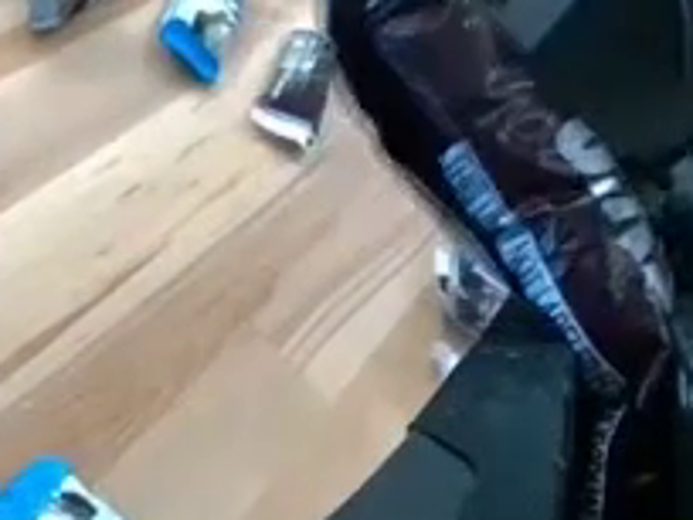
I want the one farther from the camera, the dark brown candy at (x=494, y=185) or the spot at (x=280, y=161). The spot at (x=280, y=161).
Let me check the distance from the spot at (x=232, y=185) to the dark brown candy at (x=494, y=185). [inches] 15.5 inches.
Give the 3D distance separating the spot at (x=626, y=32) and the spot at (x=276, y=124). [inches] 14.5 inches.
The spot at (x=137, y=321) or the spot at (x=626, y=32), farther from camera? The spot at (x=137, y=321).
